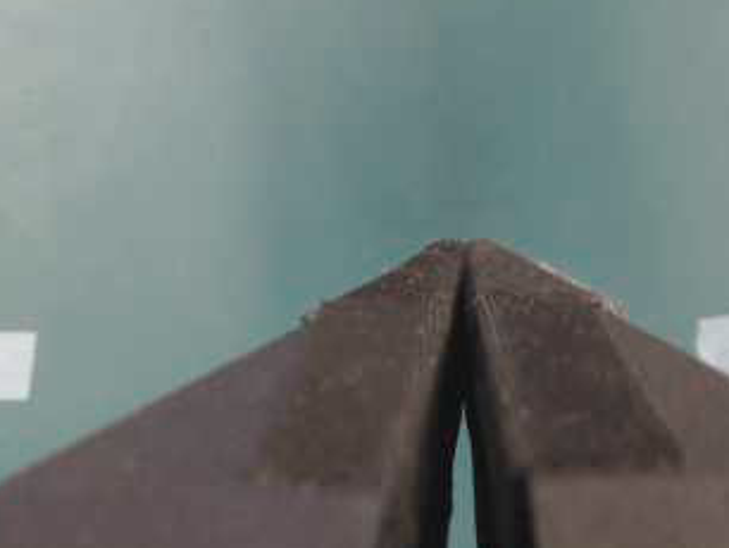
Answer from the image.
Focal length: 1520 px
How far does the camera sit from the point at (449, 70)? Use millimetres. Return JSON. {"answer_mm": 379}
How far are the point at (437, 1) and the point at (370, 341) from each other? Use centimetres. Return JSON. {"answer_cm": 29.2}
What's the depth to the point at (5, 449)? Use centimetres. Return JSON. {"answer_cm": 30.3}
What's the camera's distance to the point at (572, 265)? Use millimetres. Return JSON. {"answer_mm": 338}
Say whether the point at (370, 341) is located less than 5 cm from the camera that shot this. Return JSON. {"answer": false}
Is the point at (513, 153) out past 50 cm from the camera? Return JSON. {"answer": false}
